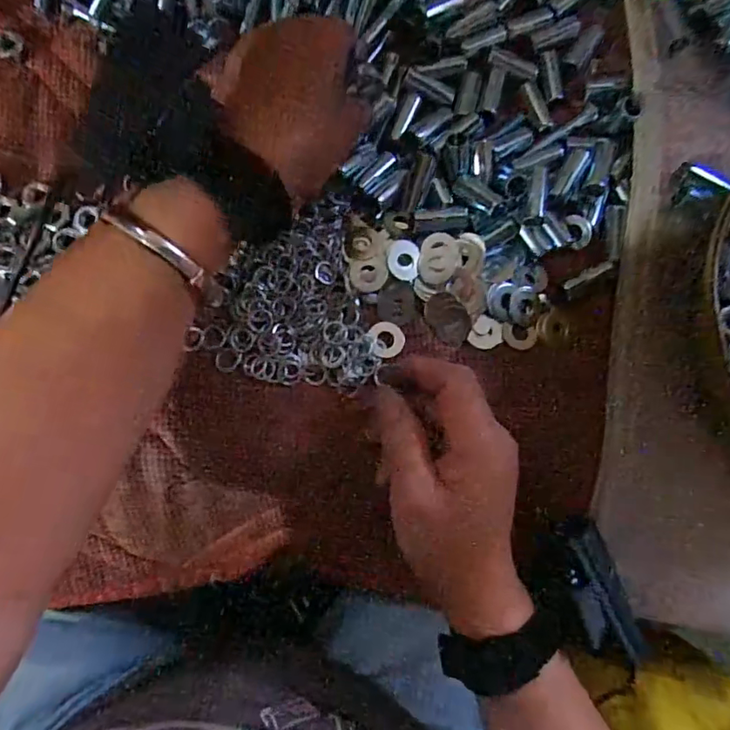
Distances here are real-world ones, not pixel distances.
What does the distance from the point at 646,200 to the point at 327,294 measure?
19.8 centimetres

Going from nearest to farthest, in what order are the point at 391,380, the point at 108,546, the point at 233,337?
1. the point at 391,380
2. the point at 233,337
3. the point at 108,546

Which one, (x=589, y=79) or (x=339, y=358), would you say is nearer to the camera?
(x=339, y=358)

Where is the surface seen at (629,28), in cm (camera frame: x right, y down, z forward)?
(16.7, -21.3, 33.5)

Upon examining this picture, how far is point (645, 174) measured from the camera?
1.035ft

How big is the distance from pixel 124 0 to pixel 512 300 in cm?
29.1

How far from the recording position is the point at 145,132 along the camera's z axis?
31.8 cm

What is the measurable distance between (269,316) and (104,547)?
0.178m

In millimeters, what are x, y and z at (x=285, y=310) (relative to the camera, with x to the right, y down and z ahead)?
(-45, -31, 299)

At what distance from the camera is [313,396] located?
0.303m

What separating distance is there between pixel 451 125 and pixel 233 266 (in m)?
0.155

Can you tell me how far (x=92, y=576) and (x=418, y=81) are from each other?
374mm

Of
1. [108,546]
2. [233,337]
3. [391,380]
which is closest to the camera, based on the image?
[391,380]

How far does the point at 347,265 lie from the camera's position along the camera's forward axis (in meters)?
0.306

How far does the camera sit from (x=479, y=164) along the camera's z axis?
313 mm

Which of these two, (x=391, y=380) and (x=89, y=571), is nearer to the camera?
(x=391, y=380)

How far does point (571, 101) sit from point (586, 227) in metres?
0.083

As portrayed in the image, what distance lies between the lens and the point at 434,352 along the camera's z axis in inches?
12.19

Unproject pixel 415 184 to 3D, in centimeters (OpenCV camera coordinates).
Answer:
(3.0, -10.7, 31.3)

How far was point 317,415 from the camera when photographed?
306 mm

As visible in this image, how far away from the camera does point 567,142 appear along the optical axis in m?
0.326

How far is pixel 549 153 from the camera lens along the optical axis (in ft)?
1.058
